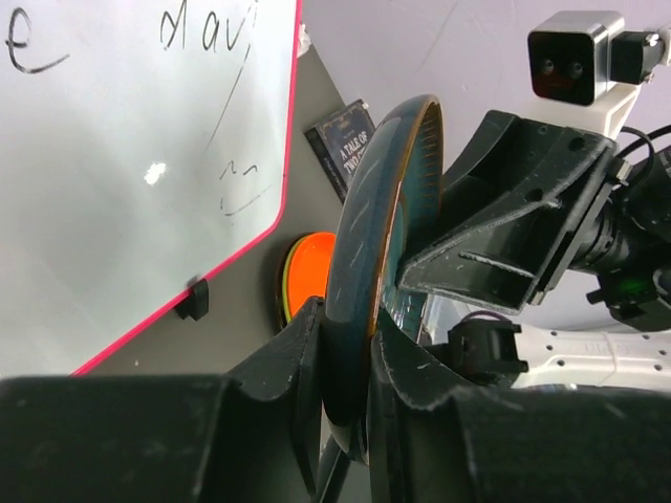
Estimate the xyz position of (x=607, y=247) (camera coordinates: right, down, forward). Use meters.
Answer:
(0.173, -0.003, 0.263)

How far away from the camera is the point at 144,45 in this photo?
0.622 ft

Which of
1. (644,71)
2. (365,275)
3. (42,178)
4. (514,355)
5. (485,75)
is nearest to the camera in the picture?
(365,275)

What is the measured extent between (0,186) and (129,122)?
6.3 centimetres

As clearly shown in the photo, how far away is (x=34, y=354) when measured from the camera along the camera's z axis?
0.616 ft

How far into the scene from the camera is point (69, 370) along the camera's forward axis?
0.210m

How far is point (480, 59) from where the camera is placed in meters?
0.598

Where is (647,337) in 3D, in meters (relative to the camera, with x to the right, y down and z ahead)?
(0.350, 0.098, 0.462)

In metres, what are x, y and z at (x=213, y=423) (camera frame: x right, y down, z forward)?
(-0.012, 0.016, 0.039)

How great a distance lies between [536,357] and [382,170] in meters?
0.434

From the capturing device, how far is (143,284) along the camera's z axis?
241 millimetres

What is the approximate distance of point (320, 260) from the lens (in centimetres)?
44.5

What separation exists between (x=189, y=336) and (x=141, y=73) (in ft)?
0.626

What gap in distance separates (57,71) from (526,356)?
47.9cm

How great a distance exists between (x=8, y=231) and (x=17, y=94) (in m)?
0.052

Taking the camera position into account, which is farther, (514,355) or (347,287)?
(514,355)

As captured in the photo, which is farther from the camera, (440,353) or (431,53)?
(431,53)

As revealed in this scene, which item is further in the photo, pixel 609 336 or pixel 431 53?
pixel 431 53

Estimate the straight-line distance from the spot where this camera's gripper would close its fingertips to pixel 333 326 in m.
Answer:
0.046

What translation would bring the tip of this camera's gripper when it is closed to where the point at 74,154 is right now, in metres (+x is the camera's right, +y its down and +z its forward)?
(-0.116, -0.061, 0.026)

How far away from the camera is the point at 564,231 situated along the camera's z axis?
0.208 meters

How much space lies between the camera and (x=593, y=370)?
44.9cm

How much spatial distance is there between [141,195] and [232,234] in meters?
0.102

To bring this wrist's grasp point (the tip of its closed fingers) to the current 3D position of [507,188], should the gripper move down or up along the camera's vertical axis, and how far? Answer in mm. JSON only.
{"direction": "up", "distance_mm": 55}

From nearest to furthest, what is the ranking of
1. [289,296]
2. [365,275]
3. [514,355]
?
[365,275] → [289,296] → [514,355]

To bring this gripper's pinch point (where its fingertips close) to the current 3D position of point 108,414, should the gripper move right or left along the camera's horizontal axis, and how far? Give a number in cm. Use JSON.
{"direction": "left", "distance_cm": 2.0}

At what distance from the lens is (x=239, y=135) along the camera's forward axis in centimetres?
28.4
